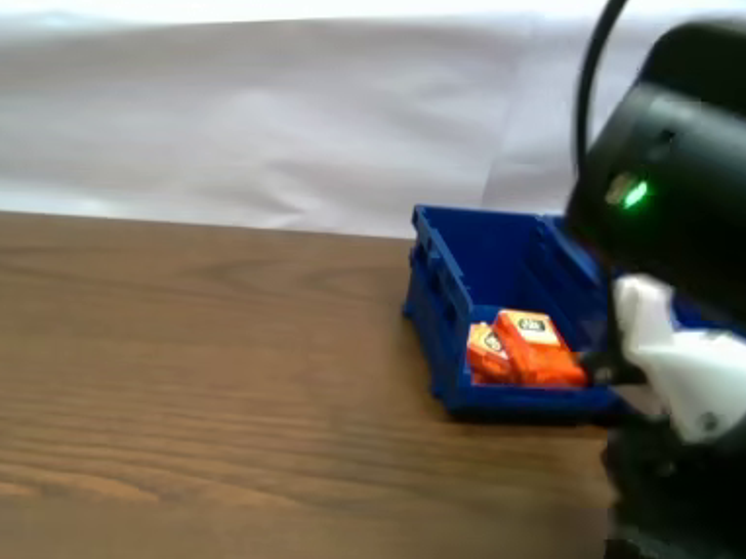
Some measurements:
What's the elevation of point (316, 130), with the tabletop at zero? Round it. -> 10 centimetres
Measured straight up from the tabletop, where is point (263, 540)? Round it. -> 0 centimetres
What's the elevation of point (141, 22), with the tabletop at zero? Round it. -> 18 centimetres
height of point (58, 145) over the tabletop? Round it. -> 7 centimetres
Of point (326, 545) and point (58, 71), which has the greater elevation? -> point (58, 71)
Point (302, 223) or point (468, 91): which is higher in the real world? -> point (468, 91)
